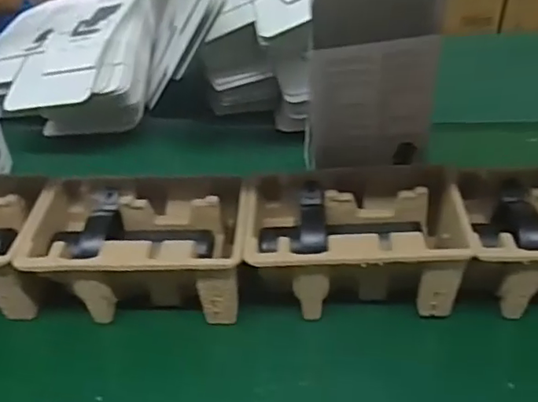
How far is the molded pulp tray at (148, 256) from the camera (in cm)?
63.5
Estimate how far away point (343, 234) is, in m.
0.571
